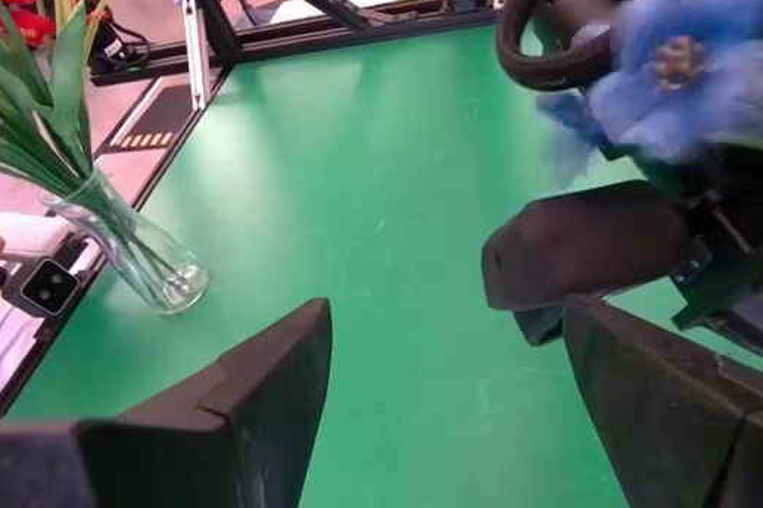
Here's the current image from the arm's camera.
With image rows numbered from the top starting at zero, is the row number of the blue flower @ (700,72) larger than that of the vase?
No.
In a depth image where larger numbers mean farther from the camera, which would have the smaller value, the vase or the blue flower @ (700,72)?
The blue flower.
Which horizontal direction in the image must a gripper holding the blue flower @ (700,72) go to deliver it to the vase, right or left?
Left.
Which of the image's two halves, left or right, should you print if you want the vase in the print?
Left.
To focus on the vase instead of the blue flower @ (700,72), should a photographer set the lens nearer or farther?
Farther.
